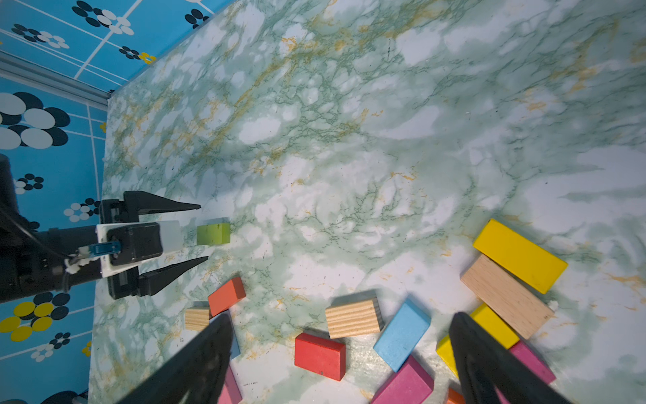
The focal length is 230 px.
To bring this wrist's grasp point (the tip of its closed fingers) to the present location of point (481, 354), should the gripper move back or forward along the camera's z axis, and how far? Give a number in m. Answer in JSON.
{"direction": "back", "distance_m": 0.020}

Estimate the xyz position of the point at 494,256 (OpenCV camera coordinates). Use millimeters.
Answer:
(132, 46, 189)

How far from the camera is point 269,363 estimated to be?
0.285m

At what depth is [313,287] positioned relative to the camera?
27.1cm

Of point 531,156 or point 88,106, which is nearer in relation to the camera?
point 531,156

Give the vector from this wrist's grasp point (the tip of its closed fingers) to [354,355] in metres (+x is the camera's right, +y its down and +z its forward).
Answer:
(0.020, 0.108, 0.147)

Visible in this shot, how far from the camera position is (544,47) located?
20.1 centimetres

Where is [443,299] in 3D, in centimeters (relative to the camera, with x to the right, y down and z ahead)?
(10.1, 8.9, 21.3)

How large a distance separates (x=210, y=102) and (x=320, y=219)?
0.964 ft

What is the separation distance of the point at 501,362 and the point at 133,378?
59.5cm

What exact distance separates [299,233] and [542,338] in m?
0.245

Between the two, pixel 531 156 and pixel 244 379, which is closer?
pixel 531 156

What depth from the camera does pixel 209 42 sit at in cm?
41.9

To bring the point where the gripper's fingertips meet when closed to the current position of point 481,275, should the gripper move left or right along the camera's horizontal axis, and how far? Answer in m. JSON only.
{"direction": "right", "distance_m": 0.122}

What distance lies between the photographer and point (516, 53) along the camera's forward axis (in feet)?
0.688

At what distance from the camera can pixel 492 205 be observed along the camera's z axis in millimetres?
205

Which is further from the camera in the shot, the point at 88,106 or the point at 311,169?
the point at 88,106

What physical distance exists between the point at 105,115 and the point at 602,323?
3.350 ft

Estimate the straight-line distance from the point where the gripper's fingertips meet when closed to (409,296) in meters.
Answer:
0.155

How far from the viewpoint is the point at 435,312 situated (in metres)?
0.214

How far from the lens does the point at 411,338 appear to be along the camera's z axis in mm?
208

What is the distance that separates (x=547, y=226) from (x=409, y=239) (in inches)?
4.32

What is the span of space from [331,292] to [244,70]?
34.6cm

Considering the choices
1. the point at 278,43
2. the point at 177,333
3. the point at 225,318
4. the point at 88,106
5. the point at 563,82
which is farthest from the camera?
the point at 88,106

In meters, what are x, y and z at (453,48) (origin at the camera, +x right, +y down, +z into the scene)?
(0.122, -0.144, 0.234)

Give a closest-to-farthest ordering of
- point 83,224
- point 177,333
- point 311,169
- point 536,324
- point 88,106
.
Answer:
1. point 536,324
2. point 311,169
3. point 177,333
4. point 83,224
5. point 88,106

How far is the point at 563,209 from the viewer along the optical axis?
184mm
